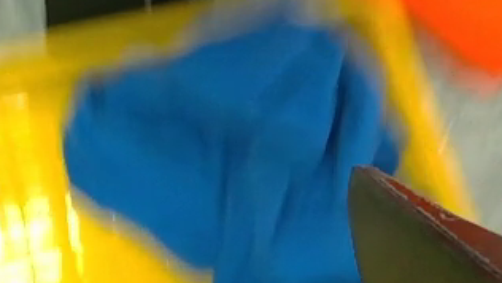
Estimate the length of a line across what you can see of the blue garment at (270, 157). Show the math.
Real size ≈ 16.9 cm
Opposite edges: (184, 263), (354, 54)
Apparent size = √((354 - 184)² + (263 - 54)²) = 269 px
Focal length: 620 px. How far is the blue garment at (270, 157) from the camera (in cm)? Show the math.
Depth = focal length · real size / apparent size = 620 · 16.9 / 269 = 39.0 cm
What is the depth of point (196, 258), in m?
0.40
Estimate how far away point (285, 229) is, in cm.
38.3
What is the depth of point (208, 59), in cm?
35.9
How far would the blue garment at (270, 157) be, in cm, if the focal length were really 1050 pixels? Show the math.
Depth = focal length · real size / apparent size = 1050 · 16.9 / 269 = 66.0 cm
